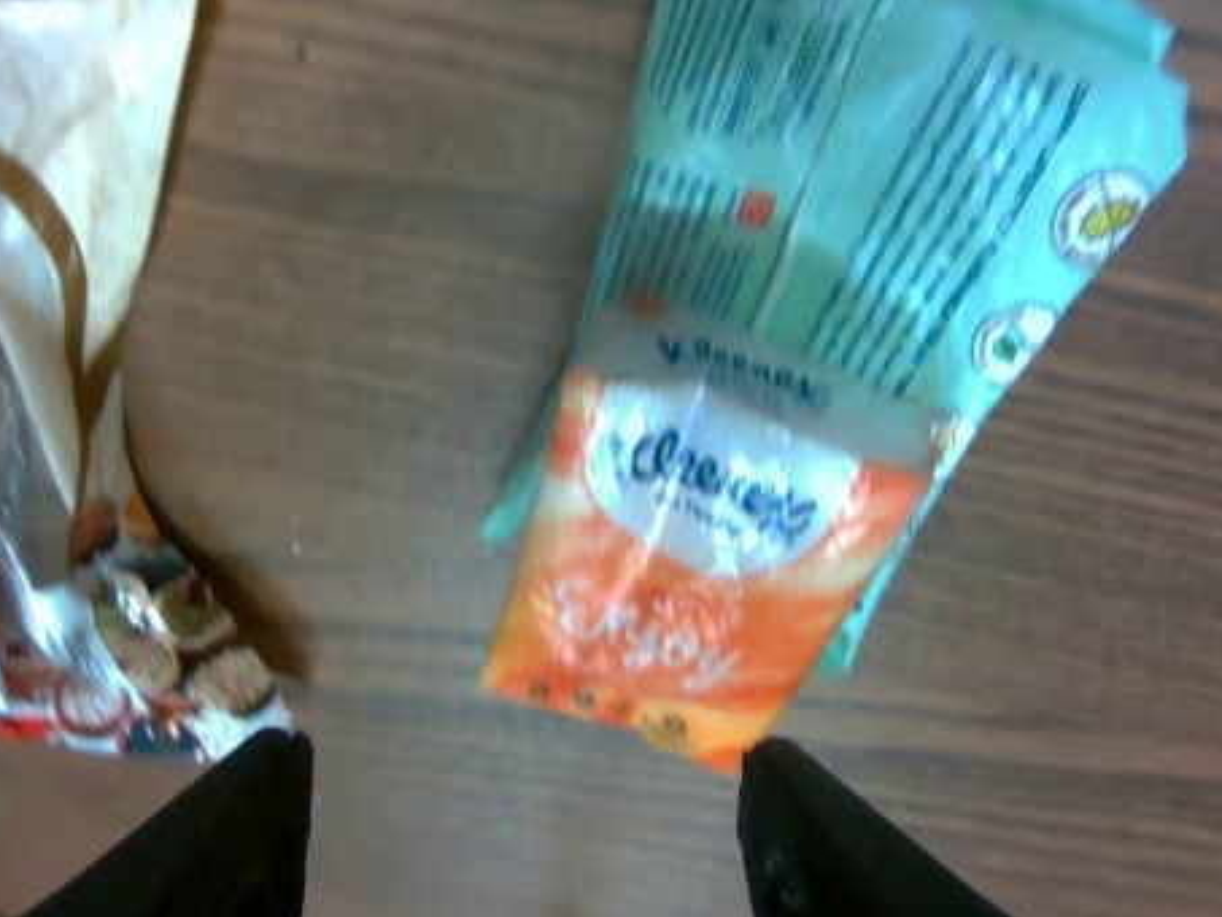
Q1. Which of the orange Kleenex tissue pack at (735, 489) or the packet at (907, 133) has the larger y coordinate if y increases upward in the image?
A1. The packet.

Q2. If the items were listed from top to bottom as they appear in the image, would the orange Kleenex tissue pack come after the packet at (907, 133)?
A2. Yes.

